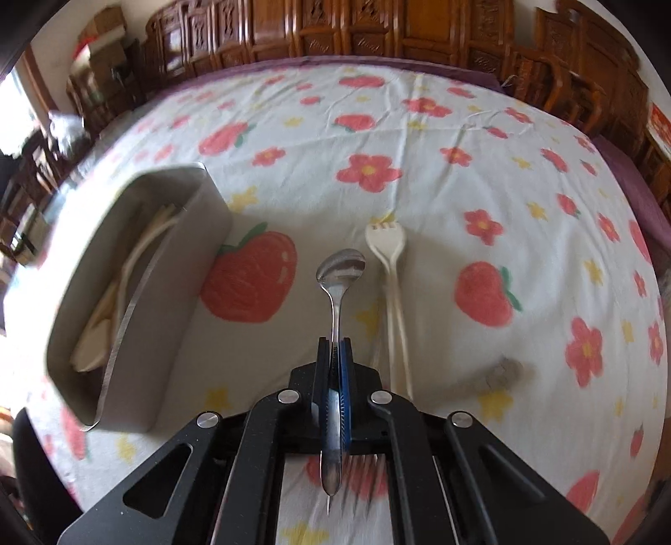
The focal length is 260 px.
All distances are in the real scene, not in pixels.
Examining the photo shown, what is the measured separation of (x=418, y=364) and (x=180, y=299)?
0.158m

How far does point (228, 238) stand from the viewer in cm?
19.5

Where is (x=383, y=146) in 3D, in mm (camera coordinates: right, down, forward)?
(50, -138, 233)

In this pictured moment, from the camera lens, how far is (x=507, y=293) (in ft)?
0.498

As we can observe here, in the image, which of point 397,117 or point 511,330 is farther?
point 397,117

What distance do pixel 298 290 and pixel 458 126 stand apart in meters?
0.278

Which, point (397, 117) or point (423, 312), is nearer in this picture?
point (423, 312)

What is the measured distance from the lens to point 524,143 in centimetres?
23.6

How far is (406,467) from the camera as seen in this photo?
0.047 metres

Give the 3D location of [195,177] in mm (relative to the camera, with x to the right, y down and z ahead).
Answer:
(-111, -84, 173)

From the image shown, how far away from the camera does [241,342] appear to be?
15.5 centimetres

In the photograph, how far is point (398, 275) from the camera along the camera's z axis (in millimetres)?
166

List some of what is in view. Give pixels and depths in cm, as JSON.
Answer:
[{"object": "metal spoon", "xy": [341, 268], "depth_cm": 15.1}, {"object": "tray", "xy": [168, 302], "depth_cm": 14.2}, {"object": "cream plastic fork", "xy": [388, 243], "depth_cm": 15.7}]

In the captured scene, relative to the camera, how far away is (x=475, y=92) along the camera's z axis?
1.027ft

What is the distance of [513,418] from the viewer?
0.114m

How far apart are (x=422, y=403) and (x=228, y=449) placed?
10.7cm

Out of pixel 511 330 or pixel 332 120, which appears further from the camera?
pixel 332 120

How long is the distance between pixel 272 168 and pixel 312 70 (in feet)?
1.157
